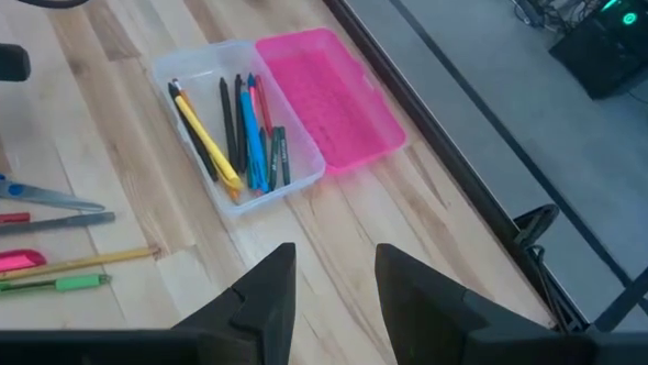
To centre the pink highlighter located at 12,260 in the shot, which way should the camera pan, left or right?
left
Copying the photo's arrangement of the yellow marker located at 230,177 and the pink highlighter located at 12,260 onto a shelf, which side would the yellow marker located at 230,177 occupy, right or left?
right
